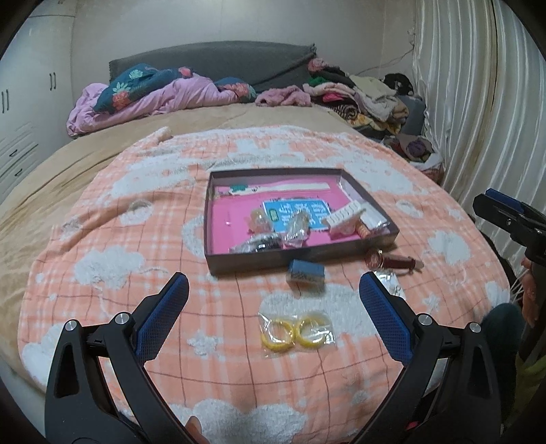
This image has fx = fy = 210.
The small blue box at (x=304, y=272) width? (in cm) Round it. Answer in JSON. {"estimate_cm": 3}
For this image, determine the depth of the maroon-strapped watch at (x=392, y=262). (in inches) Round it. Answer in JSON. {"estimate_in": 11}
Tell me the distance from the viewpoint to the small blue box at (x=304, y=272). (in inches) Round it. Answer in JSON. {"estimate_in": 10}
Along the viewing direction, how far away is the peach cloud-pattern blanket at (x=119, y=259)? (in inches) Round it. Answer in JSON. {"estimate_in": 10}
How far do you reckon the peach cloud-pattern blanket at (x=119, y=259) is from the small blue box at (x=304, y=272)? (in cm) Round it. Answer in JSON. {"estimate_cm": 28}
